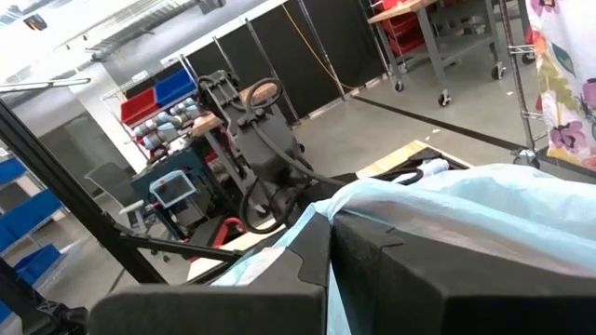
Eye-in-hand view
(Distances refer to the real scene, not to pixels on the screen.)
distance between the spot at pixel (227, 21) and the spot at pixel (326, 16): 1.42 m
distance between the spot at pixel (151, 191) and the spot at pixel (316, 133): 2.30 m
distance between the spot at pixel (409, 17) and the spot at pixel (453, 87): 1.09 m
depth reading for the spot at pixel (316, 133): 4.09 m
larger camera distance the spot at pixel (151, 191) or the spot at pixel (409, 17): the spot at pixel (409, 17)
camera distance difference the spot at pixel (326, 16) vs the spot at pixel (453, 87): 0.96 m
